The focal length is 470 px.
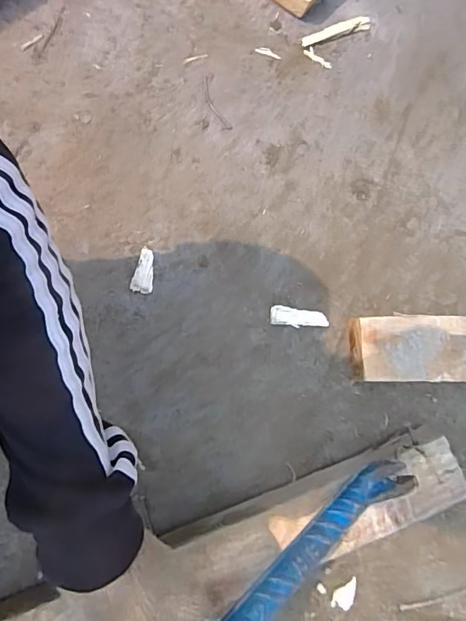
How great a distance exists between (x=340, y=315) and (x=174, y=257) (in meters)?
0.190

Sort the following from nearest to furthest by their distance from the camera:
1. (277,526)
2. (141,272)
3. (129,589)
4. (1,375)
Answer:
(1,375) < (129,589) < (277,526) < (141,272)

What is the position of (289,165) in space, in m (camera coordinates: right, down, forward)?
(0.063, -0.176, 0.543)

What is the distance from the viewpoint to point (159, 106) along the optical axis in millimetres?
533

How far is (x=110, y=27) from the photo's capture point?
531mm

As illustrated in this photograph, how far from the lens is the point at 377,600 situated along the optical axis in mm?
513

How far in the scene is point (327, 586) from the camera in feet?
1.667

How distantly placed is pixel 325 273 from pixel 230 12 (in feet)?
1.157

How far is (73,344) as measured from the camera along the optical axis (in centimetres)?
27.4

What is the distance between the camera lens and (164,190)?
1.731 feet

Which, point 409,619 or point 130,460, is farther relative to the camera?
point 409,619

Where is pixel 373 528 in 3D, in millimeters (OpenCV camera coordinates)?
(118, 181, 470)

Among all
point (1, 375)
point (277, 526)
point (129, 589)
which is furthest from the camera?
point (277, 526)

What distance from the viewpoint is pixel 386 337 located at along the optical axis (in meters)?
0.480

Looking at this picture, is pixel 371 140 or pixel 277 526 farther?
pixel 371 140

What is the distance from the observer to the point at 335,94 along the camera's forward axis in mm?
551

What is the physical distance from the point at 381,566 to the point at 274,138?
1.472 feet

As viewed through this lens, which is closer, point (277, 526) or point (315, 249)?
point (277, 526)

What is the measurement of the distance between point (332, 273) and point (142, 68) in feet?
1.105

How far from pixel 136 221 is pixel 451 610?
1.577 feet

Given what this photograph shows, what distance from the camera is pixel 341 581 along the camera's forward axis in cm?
51.0

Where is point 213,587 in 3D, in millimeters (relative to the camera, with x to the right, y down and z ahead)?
(-22, 228, 455)

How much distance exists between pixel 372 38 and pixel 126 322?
46.2 cm
